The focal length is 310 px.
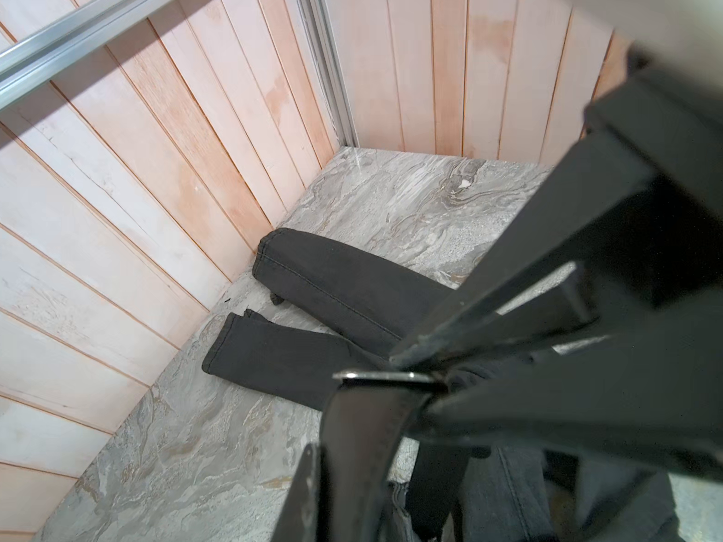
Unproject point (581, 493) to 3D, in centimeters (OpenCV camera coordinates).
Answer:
(18.2, 17.5, 27.3)

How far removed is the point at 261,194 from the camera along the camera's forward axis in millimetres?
568

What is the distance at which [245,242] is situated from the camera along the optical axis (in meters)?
0.561

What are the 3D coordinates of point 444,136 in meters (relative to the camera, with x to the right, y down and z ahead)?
(0.160, -0.247, 0.635)

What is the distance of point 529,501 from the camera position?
0.872 ft

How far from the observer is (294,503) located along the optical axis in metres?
0.066

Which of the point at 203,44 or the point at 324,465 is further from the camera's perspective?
the point at 203,44

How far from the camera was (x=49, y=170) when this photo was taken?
31.3cm

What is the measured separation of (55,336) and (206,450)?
230 mm

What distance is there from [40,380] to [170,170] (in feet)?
0.975

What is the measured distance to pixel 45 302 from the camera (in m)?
0.330

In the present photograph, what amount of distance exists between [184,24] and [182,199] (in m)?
0.216

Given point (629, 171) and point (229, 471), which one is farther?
point (229, 471)

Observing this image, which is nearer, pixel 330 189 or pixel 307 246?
pixel 307 246

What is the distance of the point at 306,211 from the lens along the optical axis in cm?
62.4

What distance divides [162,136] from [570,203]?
487 millimetres

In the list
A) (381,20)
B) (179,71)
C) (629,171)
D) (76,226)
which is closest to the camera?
(629,171)

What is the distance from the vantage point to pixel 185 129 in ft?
1.404

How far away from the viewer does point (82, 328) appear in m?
0.366

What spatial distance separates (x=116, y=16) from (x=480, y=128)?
0.552 meters

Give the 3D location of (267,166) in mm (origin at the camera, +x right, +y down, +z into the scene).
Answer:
(-178, -181, 565)

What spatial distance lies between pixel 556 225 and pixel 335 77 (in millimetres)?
662

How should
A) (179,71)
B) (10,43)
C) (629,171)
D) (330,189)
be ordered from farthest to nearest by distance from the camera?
(330,189)
(179,71)
(10,43)
(629,171)
